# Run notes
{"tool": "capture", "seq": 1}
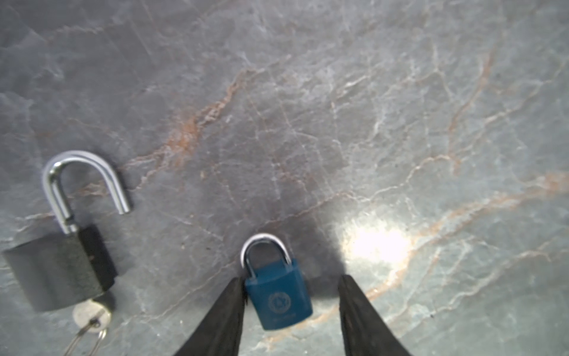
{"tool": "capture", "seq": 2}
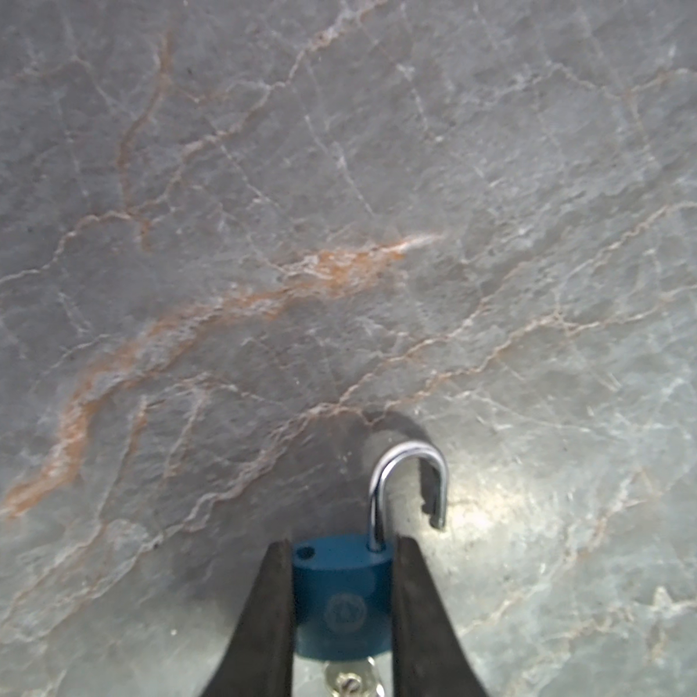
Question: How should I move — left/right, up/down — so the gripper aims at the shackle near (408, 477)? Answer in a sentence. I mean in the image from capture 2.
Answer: To center the shackle near (408, 477) on the tool axis, the gripper moves 2.0 centimetres right and 1.3 centimetres up.

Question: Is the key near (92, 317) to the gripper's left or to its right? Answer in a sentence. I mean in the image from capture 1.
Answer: To bring the tool in line with the key near (92, 317), nudge it left.

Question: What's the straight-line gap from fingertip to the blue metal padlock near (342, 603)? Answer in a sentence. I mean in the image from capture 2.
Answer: From the fingertips, the distance to the blue metal padlock near (342, 603) comes to 0.9 centimetres.

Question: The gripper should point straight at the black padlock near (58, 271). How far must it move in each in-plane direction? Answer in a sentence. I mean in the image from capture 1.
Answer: In the wrist camera view, aligning the jaws with the black padlock near (58, 271) takes a move of 9.7 centimetres left and 1.6 centimetres up.

